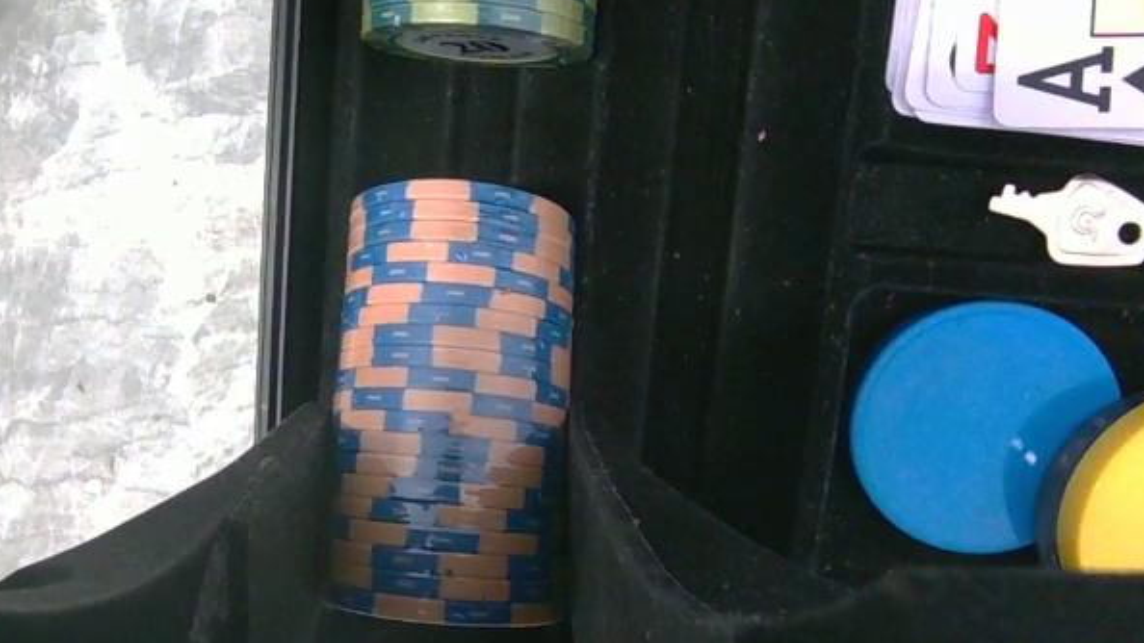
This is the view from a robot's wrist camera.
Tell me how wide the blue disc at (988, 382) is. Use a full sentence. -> The blue disc at (988, 382) has a width of 0.04 meters.
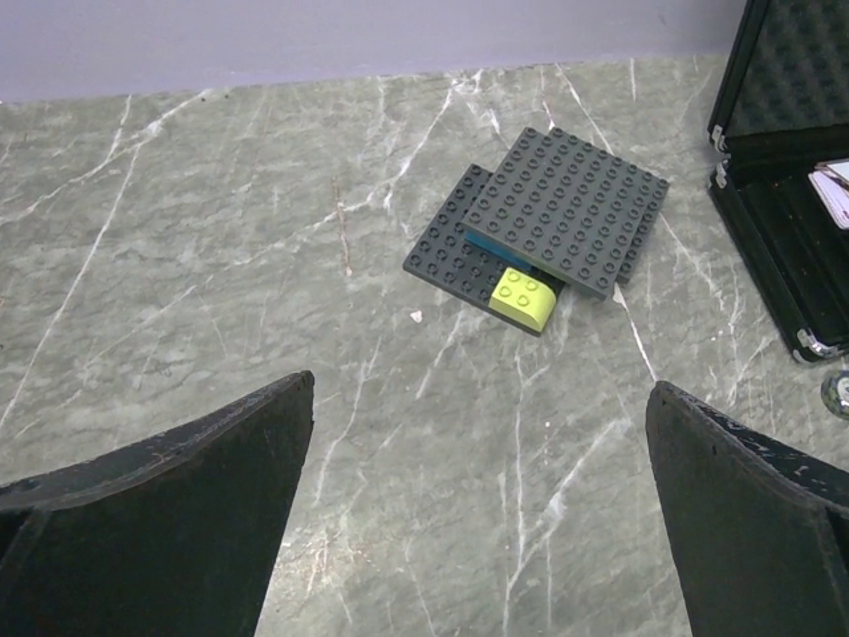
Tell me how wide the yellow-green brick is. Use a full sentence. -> The yellow-green brick has a width of 0.05 meters.
